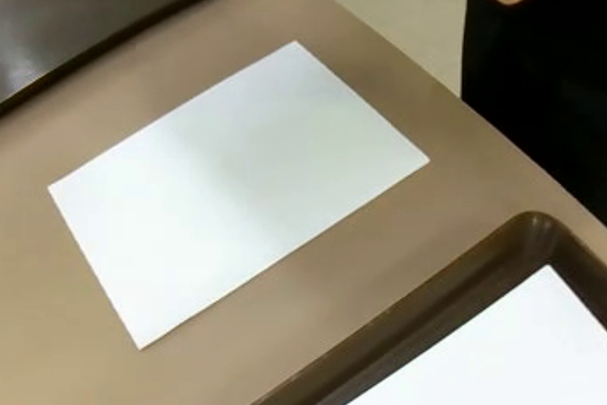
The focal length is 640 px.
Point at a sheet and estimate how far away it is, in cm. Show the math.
Location: (177, 214)
Edges: (93, 269), (360, 99)
Apparent span = √((360 − 93)² + (269 − 99)²) = 317 px
Real span ≈ 29.3 cm
Distance from the camera = focal length × real span / apparent span = 640 × 29.3 / 317 = 59.2 cm
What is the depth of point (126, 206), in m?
0.570
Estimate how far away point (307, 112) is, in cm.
59.5
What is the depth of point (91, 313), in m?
0.521
